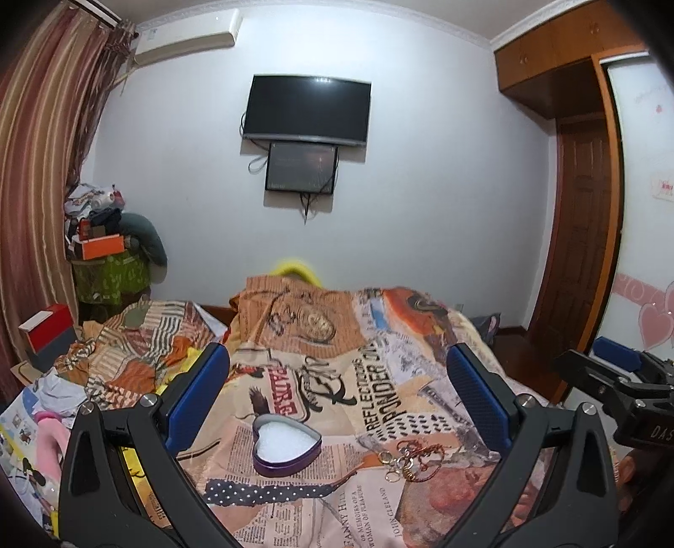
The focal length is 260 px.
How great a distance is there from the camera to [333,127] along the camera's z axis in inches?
52.99

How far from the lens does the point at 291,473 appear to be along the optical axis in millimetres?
260

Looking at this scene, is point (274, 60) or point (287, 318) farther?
point (274, 60)

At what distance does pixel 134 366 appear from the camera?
587mm

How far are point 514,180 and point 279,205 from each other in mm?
1787

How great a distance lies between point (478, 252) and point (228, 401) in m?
1.871

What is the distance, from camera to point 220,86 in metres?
1.245

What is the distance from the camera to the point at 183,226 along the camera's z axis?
146.4 centimetres

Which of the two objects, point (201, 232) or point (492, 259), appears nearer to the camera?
point (201, 232)

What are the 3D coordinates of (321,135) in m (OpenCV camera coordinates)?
(-0.095, -0.785, 1.351)

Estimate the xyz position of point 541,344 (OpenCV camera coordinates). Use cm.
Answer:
(176.0, 62.5, 166.3)

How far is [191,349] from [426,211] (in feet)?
5.003

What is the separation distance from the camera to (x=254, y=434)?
300mm

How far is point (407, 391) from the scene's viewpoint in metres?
0.426

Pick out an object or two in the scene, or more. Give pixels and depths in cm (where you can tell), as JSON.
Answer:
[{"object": "cluttered stand", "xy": [105, 261]}, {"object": "printed bedspread", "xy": [379, 380], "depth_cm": 48.4}, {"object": "purple heart-shaped tin", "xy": [287, 446], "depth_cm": 29.4}, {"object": "wooden door", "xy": [586, 236]}, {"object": "wall television", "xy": [308, 110], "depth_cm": 130.2}]

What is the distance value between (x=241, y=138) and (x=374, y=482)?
66.69 inches

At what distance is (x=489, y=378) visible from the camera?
0.080 m

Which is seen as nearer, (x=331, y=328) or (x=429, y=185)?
(x=331, y=328)
